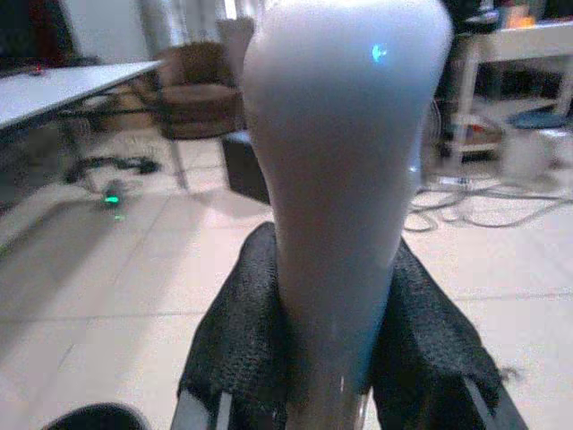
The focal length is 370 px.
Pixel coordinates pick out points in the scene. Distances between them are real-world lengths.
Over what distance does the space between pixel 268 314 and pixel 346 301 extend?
1.3 centimetres

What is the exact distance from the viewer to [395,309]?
6.6cm

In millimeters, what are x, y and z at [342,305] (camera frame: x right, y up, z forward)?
(9, -15, 60)

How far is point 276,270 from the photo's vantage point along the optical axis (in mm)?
65

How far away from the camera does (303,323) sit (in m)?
0.061

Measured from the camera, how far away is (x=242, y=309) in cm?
6.3

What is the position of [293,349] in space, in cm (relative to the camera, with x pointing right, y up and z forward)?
(0.1, -2.3, 6.4)

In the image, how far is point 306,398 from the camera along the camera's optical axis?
0.074m

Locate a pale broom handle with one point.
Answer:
(345, 134)

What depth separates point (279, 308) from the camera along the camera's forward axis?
0.202 feet

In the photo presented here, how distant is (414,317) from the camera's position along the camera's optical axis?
0.209 ft

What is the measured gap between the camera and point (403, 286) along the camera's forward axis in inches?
2.68
